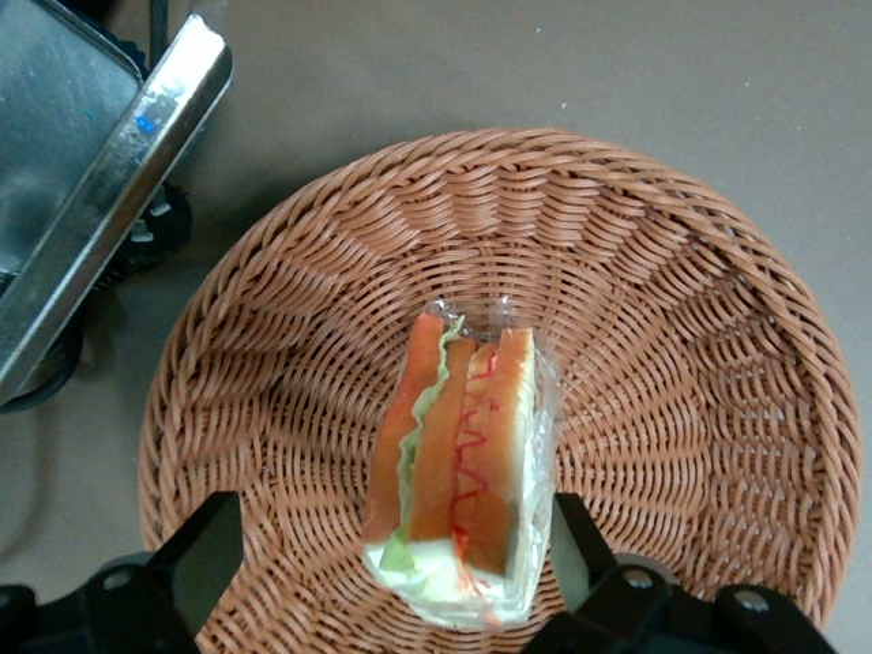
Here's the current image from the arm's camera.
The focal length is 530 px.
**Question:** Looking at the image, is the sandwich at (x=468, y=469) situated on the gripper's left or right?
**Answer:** right

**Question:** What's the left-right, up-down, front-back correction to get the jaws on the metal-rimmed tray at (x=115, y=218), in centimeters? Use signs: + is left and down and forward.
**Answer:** (+10, -9, +3)

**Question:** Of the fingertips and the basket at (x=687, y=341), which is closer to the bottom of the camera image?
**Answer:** the fingertips

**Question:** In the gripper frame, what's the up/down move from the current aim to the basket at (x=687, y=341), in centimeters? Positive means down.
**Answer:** -3

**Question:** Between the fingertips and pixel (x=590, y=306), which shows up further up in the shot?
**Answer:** pixel (x=590, y=306)

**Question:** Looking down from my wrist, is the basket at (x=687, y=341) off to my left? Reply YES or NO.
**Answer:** NO

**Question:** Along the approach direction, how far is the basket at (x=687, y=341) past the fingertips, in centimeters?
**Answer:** 9

